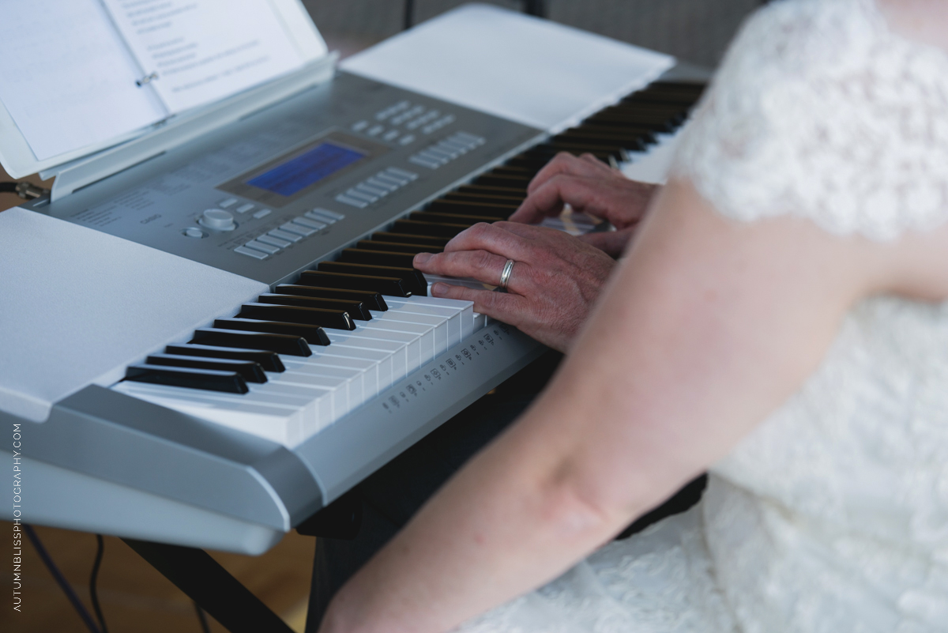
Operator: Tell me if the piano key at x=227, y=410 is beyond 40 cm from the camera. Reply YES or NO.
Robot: YES
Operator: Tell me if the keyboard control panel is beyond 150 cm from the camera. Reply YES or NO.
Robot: NO
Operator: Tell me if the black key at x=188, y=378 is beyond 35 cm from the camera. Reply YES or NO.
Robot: YES
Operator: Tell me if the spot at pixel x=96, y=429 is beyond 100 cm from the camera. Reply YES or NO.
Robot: NO
